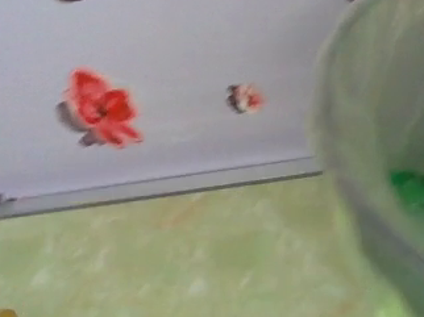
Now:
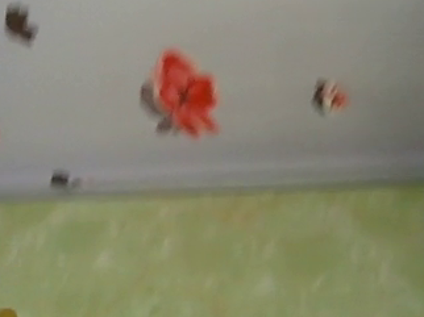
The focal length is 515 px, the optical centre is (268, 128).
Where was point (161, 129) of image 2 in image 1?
[84, 144]
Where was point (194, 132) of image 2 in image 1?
[118, 143]
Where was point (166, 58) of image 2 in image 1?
[77, 77]
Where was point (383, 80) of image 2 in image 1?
[293, 79]
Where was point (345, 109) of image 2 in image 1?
[262, 109]
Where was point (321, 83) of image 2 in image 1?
[234, 87]
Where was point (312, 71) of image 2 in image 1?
[223, 76]
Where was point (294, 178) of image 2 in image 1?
[221, 177]
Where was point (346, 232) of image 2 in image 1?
[272, 226]
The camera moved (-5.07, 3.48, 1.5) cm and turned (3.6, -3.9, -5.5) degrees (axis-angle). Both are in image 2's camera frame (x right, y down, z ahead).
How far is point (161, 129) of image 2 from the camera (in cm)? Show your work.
Same point in image 1: (84, 144)
Lens distortion: small
With the camera's turn undone = (84, 144) rotated by (-3.6, 3.9, 5.5) degrees = (120, 160)
Parallax in x = 120 - 161 = -41 px
Pixels from centre = 120 - 268 = -148 px
Depth = (focal length · move right - pixels from centre · move ahead) / parallax = (515 · (-5.07) - (-148) · 1.5) / (-41) = (-2611.05 - (-222)) / (-41) = -2389.05 / (-41) = 58.3 cm
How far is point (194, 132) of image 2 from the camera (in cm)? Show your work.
Same point in image 1: (118, 143)
Lens distortion: small
With the camera's turn undone = (118, 143) rotated by (-3.6, 3.9, 5.5) degrees = (153, 162)
Parallax in x = 153 - 194 = -41 px
Pixels from centre = 153 - 268 = -115 px
Depth = (focal length · move right - pixels from centre · move ahead) / parallax = (515 · (-5.07) - (-115) · 1.5) / (-41) = (-2611.05 - (-172.5)) / (-41) = -2438.55 / (-41) = 59.5 cm
